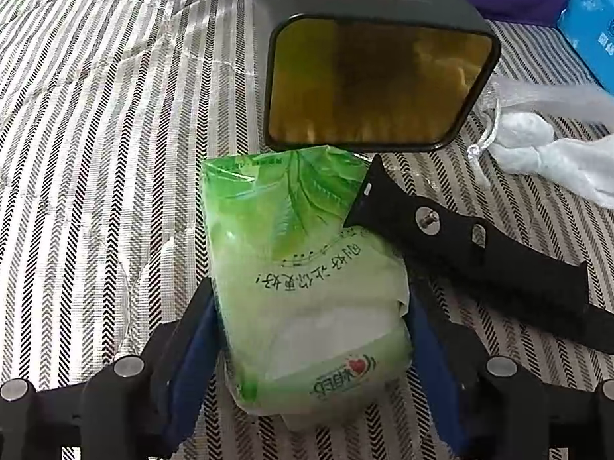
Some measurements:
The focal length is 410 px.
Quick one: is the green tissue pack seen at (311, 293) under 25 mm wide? no
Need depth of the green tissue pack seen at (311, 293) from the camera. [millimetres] 103 mm
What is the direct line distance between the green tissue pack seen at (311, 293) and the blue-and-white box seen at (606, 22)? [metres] 0.273 m
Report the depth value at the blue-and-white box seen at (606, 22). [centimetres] 21.4 cm
